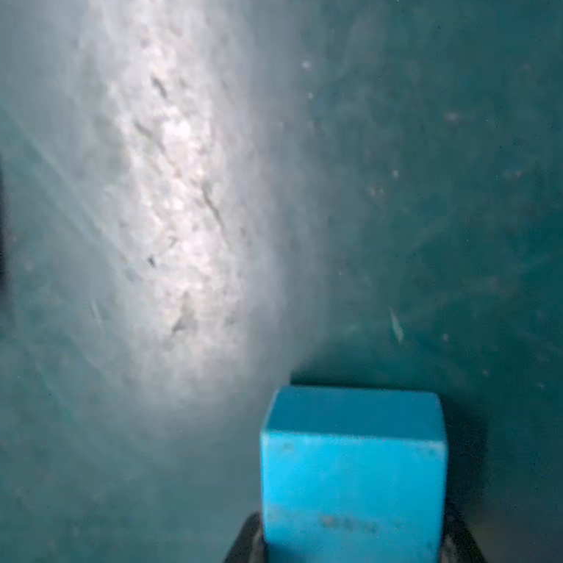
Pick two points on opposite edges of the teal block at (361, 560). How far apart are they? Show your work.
Physical size: about 2.8 cm
Opposite edges: (269, 560), (436, 560)
Size in pixels = 436 - 269 = 167 px
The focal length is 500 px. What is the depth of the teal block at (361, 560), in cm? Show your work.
Depth = focal length * physical size / size in pixels = 500 * 2.8 / 167 = 8.4 cm
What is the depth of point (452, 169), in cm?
7.9
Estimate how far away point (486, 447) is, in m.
0.092
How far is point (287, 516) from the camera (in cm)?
8.0
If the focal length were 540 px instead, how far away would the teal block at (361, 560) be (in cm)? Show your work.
Depth = focal length * physical size / size in pixels = 540 * 2.8 / 167 = 9.1 cm
